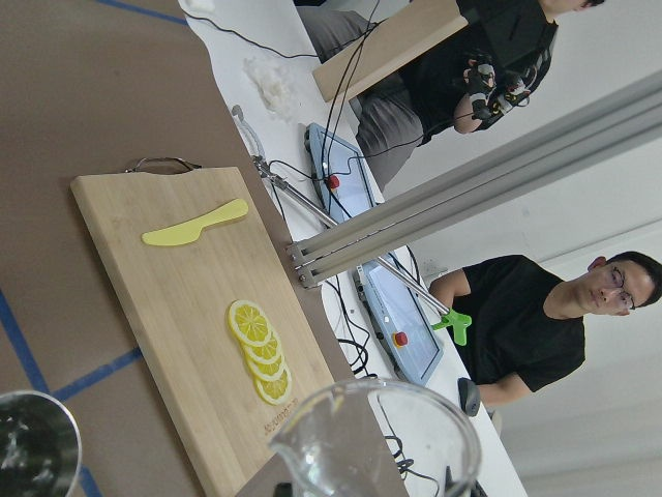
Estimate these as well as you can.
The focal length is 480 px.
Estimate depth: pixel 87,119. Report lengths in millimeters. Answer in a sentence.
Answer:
Looking through the camera, pixel 87,119 is about 497 millimeters away.
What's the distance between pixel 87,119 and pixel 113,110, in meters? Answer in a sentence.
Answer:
Going straight from pixel 87,119 to pixel 113,110 covers 0.040 meters.
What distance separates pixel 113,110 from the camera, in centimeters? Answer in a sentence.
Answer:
Relative to the camera, pixel 113,110 sits at a depth of 53.0 centimeters.
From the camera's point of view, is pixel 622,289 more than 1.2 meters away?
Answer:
Yes.
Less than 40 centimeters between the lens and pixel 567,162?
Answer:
No.
